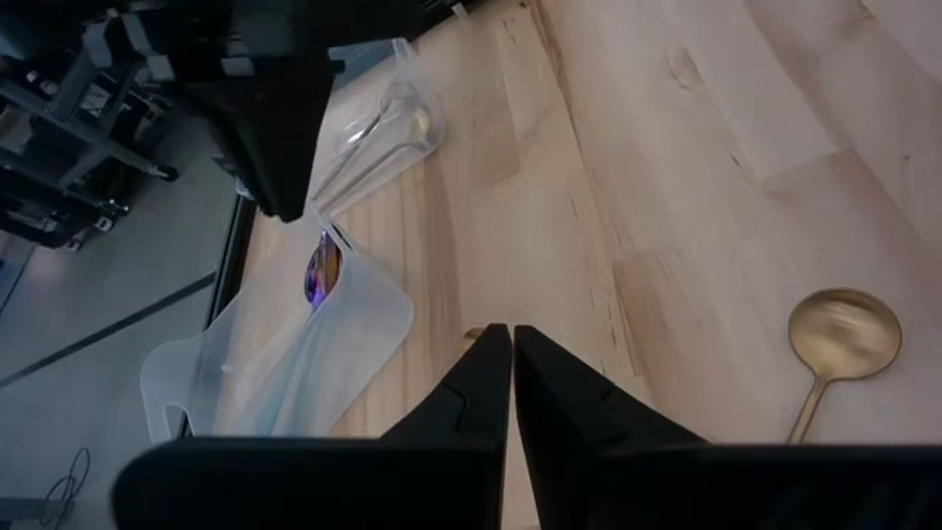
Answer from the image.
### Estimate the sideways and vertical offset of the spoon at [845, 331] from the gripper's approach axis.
15.5 cm right / 4.2 cm down

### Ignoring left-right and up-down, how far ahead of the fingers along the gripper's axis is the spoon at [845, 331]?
roughly 9.2 cm

